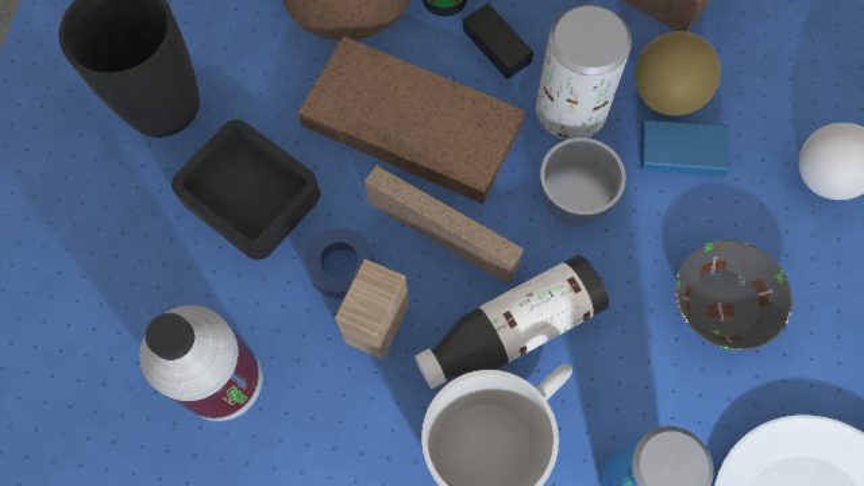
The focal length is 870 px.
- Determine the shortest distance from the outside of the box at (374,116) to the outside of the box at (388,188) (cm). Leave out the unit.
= 2.5
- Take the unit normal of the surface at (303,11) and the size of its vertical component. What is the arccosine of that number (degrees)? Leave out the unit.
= 89
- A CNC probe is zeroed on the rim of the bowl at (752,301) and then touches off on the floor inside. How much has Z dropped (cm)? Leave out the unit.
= 2.5
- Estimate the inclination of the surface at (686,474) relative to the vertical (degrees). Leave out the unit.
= 90
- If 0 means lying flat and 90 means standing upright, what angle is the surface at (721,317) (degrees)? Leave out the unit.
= 0
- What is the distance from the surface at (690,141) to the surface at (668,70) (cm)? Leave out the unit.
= 7.1
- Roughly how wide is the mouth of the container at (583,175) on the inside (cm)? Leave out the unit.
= 6.6
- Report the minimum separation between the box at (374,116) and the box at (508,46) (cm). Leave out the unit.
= 3.7
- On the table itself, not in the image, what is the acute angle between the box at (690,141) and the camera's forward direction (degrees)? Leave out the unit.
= 82
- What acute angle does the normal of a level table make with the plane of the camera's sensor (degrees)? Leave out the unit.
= 69
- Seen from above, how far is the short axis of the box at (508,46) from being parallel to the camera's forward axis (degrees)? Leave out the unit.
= 53
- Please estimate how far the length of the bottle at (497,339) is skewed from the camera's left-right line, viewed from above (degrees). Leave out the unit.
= 28
